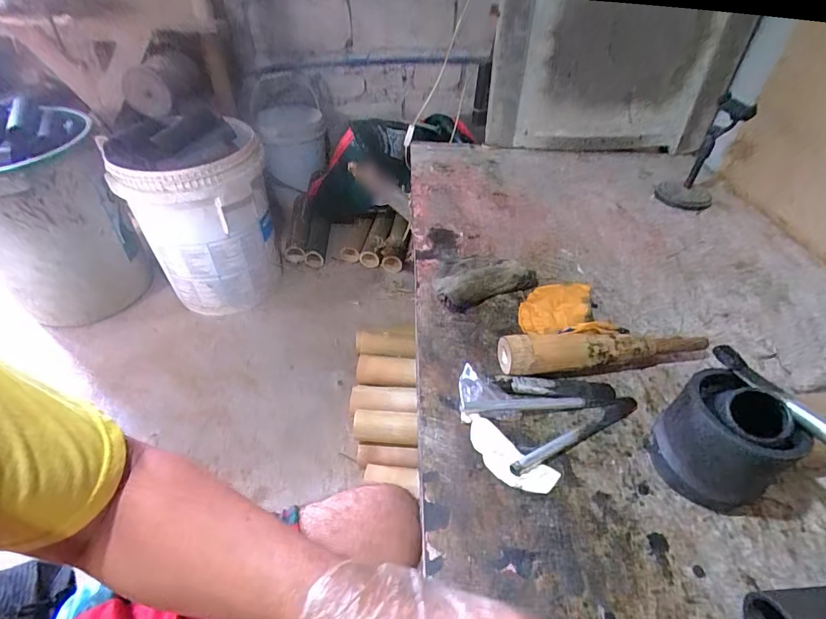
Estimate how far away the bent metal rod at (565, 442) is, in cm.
48.6
